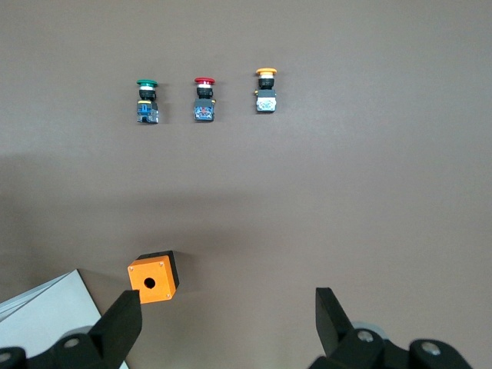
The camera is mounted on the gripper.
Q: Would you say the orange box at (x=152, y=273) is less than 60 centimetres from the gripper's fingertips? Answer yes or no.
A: Yes.
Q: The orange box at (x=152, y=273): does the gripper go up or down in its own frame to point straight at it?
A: Down.
